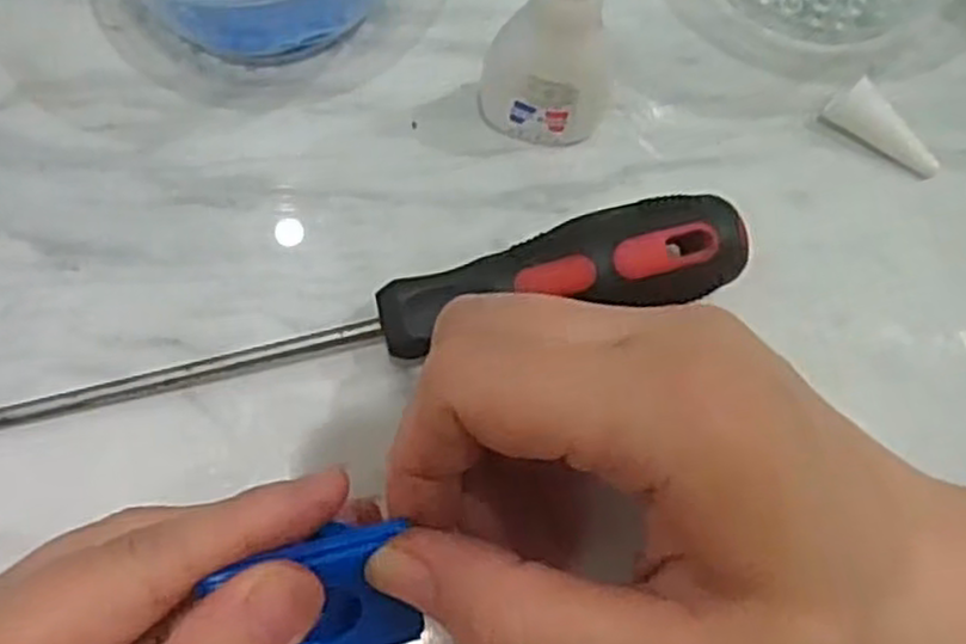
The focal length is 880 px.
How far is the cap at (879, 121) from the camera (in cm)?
25.3
